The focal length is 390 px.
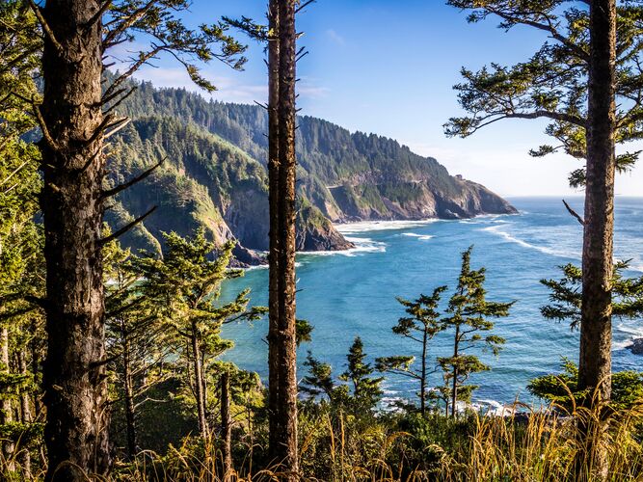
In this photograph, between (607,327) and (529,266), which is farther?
(529,266)

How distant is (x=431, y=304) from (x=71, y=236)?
57.4 feet

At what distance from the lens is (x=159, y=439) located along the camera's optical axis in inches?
940

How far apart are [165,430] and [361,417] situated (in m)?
16.9

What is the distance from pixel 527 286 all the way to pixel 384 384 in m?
31.4

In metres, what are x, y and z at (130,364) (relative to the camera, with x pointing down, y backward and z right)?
(5.57, -17.74, -8.55)

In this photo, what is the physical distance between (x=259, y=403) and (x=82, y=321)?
1093 inches

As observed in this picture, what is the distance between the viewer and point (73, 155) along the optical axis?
2.42 meters

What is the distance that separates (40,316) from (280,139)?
529 inches

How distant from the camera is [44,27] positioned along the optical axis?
223 centimetres

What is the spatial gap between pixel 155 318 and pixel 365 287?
48314mm

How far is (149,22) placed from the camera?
5.49 m

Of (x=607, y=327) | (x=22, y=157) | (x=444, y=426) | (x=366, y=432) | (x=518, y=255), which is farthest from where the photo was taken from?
(x=518, y=255)

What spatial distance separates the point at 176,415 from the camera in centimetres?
2680

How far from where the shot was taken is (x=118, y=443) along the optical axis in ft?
72.3

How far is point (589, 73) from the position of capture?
569cm

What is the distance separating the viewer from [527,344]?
35093 millimetres

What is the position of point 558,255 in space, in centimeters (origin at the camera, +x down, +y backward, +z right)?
(280, -7025, 4428)

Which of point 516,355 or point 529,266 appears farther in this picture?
point 529,266

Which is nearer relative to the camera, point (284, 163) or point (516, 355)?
point (284, 163)

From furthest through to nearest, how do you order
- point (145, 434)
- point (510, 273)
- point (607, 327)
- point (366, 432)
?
point (510, 273), point (145, 434), point (366, 432), point (607, 327)

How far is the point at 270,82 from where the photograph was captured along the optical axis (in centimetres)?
640

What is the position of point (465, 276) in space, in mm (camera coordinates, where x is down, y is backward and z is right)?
(1703, -18378, 6953)
